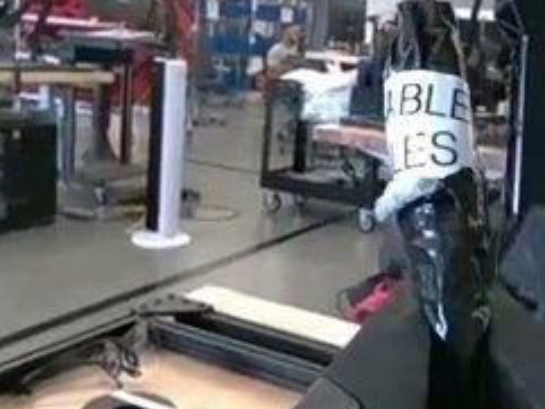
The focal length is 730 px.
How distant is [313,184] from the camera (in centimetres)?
399.0

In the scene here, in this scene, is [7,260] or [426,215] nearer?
[426,215]

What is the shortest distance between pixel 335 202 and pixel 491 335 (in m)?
3.846

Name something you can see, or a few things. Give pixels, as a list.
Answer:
- white label (426, 166)

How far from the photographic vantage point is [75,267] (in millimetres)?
3180

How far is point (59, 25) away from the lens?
12.628 ft

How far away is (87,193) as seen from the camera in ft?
13.066

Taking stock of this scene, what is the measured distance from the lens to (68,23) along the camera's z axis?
3868 millimetres

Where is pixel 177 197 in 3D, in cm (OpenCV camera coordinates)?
(-42.7, -3.4, 355.3)

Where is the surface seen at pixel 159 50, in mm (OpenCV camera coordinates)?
(-584, -824, 4040)

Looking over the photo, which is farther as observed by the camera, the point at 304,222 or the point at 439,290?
the point at 304,222

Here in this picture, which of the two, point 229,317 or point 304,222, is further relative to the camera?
point 304,222

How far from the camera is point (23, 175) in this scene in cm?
358.1

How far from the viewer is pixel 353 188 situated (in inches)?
148.53

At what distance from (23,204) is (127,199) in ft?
1.847

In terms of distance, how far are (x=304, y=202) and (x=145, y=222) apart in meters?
1.059

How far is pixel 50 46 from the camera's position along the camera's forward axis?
378.9 centimetres

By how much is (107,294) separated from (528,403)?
292.8 cm
